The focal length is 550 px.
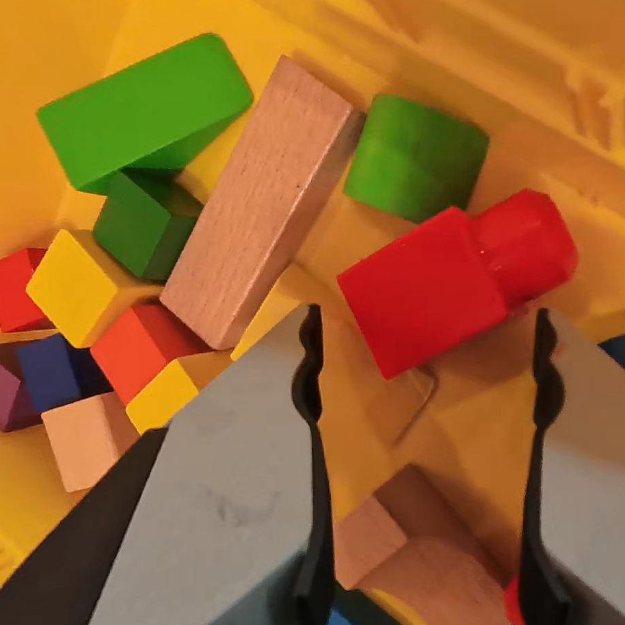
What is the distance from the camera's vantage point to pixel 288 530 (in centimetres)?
7.4

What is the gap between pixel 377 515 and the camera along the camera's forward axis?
15.0 centimetres

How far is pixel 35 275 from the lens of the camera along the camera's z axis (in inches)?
8.37

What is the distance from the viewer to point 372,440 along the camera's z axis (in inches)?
7.12

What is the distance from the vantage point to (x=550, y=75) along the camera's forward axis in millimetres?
90

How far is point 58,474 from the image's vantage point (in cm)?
23.2

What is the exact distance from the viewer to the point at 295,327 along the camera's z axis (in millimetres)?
123

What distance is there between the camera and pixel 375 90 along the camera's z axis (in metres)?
0.176
